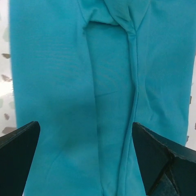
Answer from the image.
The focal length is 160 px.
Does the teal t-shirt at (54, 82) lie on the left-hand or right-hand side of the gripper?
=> Left, that's it.
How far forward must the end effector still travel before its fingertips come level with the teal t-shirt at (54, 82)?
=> About 0.065 m.
